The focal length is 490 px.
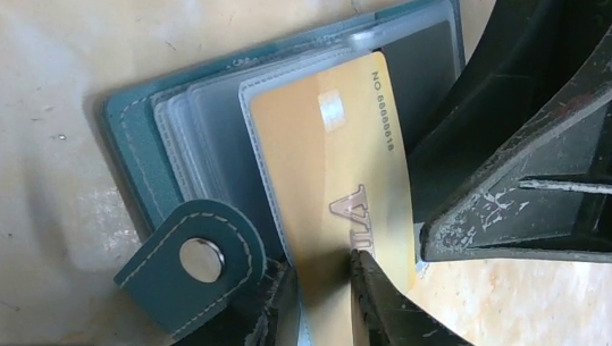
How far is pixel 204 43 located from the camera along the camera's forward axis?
0.140 meters

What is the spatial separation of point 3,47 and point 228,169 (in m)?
0.058

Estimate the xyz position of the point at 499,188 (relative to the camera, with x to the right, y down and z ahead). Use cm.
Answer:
(5.6, 0.5, 14.0)

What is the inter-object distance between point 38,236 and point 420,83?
141mm

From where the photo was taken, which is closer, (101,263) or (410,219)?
(101,263)

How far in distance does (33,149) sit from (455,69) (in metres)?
0.165

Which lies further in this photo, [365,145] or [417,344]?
[365,145]

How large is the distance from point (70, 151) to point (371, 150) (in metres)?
0.084

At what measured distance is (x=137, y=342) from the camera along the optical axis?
12.4 centimetres

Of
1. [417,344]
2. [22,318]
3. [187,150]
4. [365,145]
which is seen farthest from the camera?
[365,145]

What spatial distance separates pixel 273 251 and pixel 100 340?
4.9cm

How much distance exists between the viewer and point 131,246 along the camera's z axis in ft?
0.406

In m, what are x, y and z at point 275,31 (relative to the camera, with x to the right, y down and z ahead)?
(-0.010, -0.045, 0.159)

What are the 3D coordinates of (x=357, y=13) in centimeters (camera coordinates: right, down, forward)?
(1.9, -6.0, 18.7)

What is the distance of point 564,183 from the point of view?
14.6 centimetres

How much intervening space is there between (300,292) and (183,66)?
0.229ft

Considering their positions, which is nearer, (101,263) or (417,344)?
(417,344)

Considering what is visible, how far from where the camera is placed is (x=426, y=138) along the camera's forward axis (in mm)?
166

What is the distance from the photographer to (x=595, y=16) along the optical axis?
171 mm

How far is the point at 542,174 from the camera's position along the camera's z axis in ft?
0.479

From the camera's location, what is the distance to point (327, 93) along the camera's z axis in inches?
5.56

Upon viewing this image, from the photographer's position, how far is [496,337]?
0.272 metres

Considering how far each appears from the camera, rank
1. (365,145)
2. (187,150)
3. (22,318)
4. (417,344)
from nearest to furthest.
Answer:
(417,344) < (22,318) < (187,150) < (365,145)
